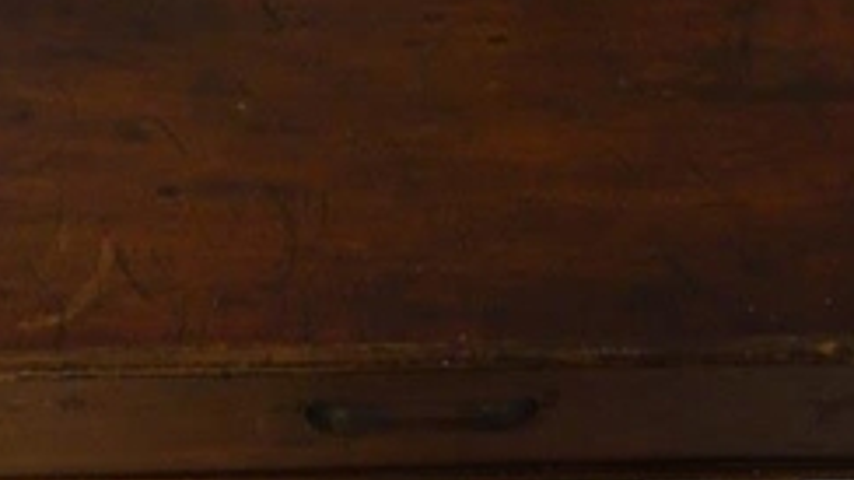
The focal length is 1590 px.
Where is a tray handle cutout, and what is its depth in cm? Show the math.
Position in the image: (421, 418)
Edge pixels: (306, 418), (537, 411)
Size in the image = sqrt((537 - 306)^2 + (418 - 411)^2) = 231 px
Physical size: about 11.1 cm
Depth = focal length * physical size / size in the image = 1590 * 11.1 / 231 = 76.4 cm
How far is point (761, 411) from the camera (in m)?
0.751
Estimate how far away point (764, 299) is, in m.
0.833
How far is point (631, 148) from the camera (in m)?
0.906
